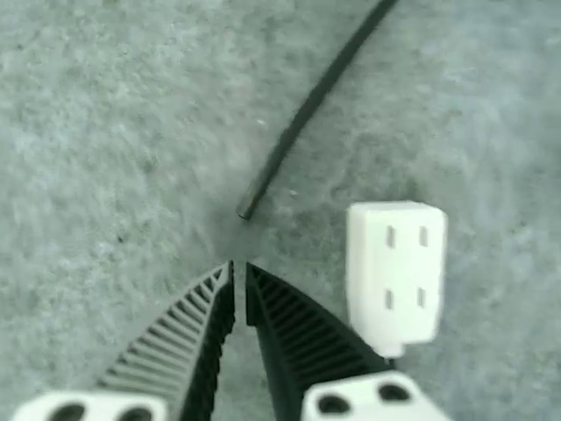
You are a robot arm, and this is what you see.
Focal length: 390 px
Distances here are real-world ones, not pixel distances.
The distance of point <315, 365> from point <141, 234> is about eighty-six millimetres.
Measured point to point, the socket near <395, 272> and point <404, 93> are seventy-five millimetres apart.
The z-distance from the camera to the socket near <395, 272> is one hundred thirty-four millimetres.
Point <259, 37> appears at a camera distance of one hundred fifty-three millimetres.
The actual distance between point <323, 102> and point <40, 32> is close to one hundred six millimetres.
